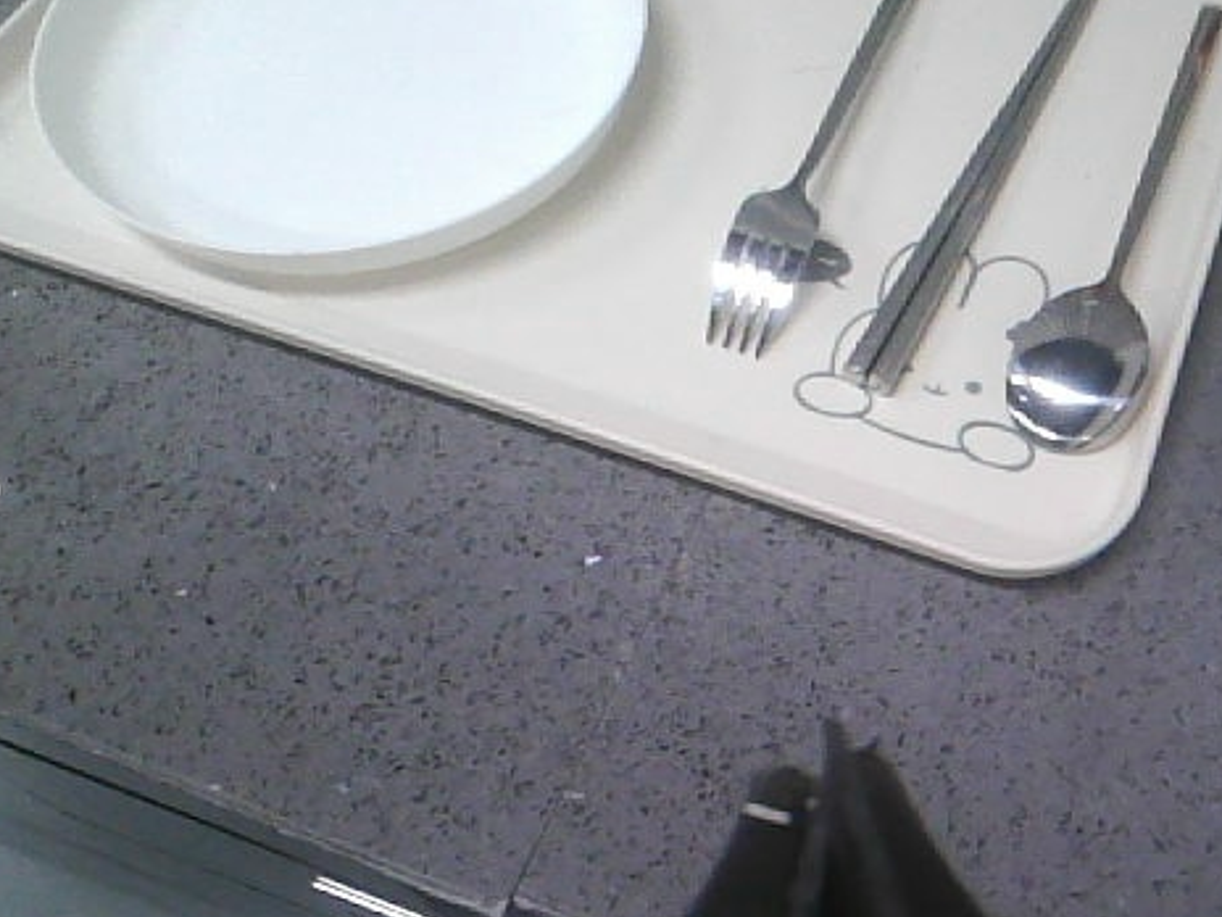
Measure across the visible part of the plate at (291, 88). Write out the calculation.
Actual size: about 17.6 cm
Opposite edges: (32, 89), (625, 89)
Size in pixels = 625 - 32 = 593 px
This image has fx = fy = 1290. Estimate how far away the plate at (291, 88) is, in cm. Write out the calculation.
Distance from the camera = focal length * actual size / size in pixels = 1290 * 17.6 / 593 = 38.3 cm
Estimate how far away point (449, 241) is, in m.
0.365
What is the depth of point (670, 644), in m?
0.319
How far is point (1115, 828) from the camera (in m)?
0.296
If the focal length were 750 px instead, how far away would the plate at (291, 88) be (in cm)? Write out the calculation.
Distance from the camera = focal length * actual size / size in pixels = 750 * 17.6 / 593 = 22.3 cm
